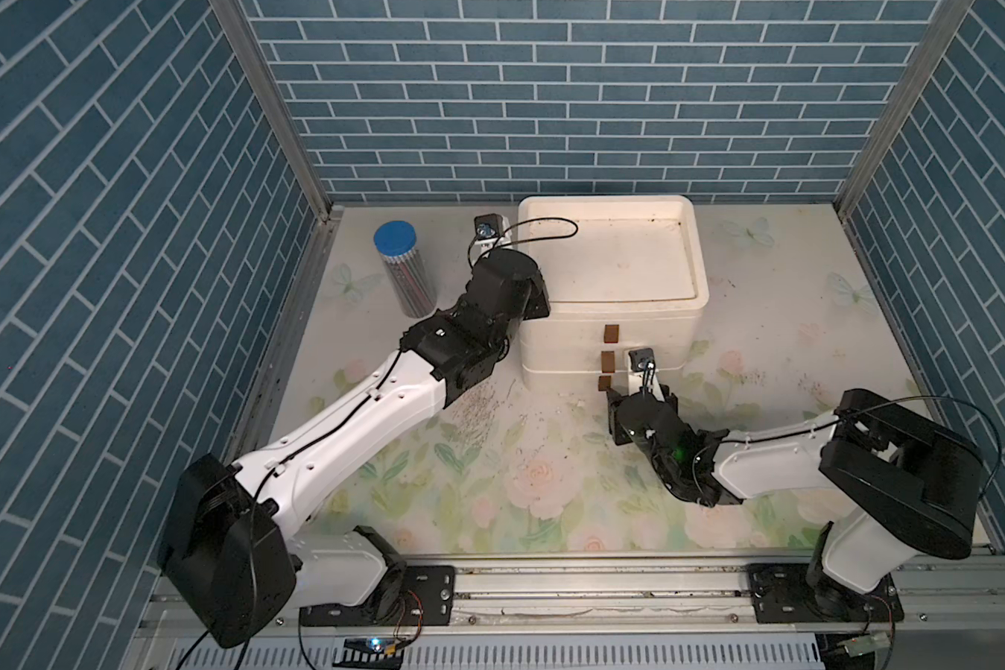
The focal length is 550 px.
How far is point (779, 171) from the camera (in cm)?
120.9
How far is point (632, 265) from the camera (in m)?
0.822
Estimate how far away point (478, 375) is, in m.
0.575
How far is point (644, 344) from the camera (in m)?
0.825
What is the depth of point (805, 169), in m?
1.204
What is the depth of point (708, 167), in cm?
120.1
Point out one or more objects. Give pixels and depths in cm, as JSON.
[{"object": "blue-lid clear straw canister", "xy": [396, 239], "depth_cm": 90.3}]
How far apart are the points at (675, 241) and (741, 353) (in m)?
0.291
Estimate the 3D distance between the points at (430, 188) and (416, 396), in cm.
80.6
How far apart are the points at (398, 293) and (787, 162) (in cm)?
84.9
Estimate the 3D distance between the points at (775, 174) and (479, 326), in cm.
88.3
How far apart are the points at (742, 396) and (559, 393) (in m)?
0.320
